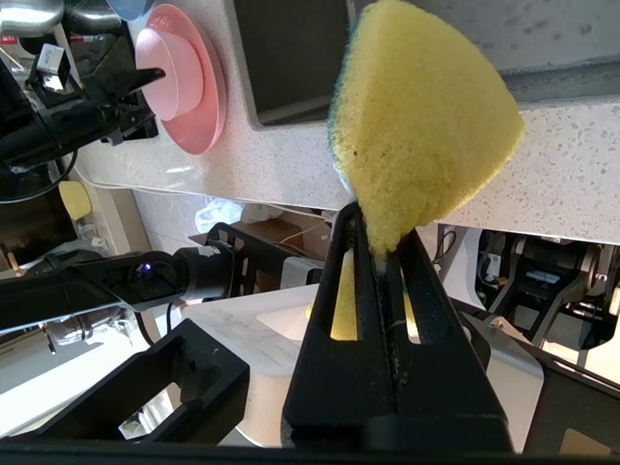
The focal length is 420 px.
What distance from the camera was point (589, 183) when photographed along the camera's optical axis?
28.1 cm

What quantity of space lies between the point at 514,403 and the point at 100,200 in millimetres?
1187

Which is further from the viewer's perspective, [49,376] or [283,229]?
[49,376]

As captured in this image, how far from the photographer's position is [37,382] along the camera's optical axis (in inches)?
117.10

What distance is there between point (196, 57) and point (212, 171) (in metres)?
0.17

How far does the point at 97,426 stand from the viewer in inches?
12.39

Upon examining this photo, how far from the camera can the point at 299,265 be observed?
59.1 centimetres

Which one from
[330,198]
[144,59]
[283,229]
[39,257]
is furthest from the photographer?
[283,229]

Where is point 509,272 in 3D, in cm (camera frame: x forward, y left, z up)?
(101.4, -49.7, -9.9)

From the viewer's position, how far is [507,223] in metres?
0.34

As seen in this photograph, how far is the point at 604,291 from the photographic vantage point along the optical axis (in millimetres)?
948

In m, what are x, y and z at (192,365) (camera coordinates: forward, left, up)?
(0.324, 0.090, -0.102)

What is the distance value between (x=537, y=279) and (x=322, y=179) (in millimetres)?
746

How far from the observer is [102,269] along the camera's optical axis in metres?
0.57

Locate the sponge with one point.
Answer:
(422, 116)

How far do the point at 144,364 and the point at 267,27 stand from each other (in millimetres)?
440

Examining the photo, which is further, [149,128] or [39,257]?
[39,257]

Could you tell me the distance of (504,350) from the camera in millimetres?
398
